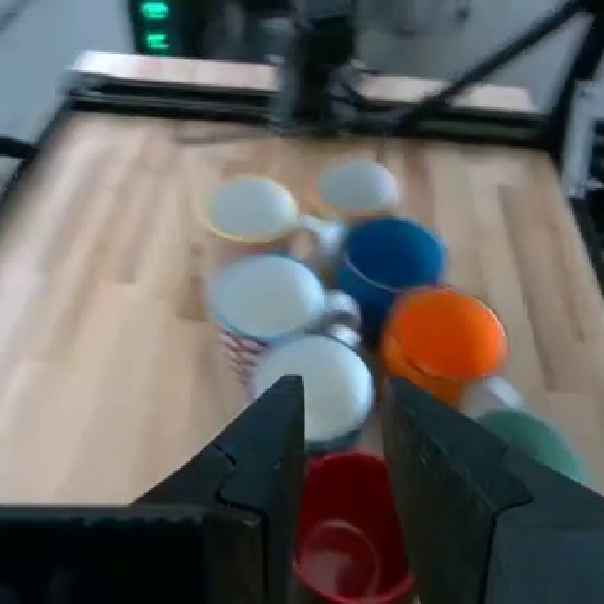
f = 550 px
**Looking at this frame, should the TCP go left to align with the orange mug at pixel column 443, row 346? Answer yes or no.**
no

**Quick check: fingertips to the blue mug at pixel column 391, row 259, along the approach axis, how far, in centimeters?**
I'd say 36.2 cm.

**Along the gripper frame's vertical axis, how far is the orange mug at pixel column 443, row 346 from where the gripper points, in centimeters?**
Go 10.6 cm down.

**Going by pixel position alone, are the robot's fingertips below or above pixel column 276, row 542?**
The robot's fingertips appear above pixel column 276, row 542 in the 2D image.

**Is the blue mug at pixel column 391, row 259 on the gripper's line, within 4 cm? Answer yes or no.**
no

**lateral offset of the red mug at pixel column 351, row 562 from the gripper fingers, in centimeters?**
Something like 2.2 cm to the right.

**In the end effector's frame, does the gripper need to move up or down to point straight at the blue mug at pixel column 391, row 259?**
The gripper should go down.

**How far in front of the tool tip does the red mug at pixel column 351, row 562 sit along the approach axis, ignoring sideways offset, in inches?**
6.7 in ahead.

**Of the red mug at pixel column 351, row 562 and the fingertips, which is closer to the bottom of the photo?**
The red mug at pixel column 351, row 562 is nearer the bottom of the photo than the fingertips.

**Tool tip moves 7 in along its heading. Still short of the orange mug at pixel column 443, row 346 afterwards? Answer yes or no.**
yes

